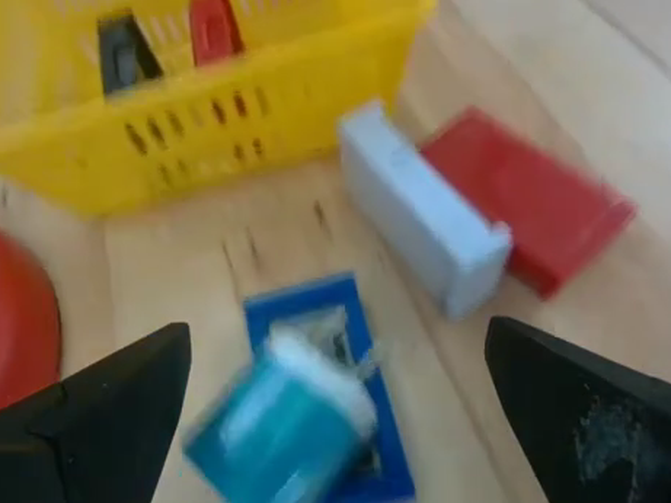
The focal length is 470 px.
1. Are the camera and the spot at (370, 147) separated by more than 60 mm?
Yep
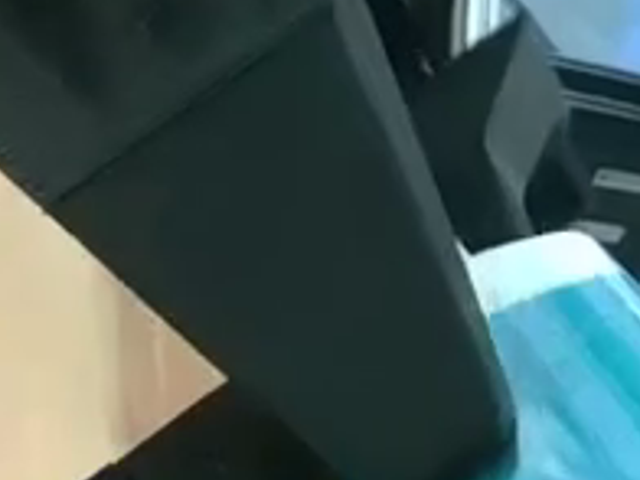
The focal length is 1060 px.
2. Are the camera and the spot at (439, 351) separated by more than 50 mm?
Yep
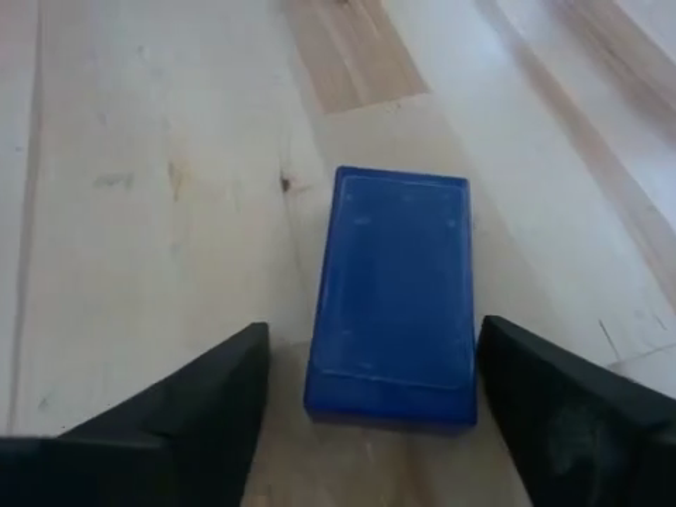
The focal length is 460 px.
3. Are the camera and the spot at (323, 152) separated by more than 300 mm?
Nope
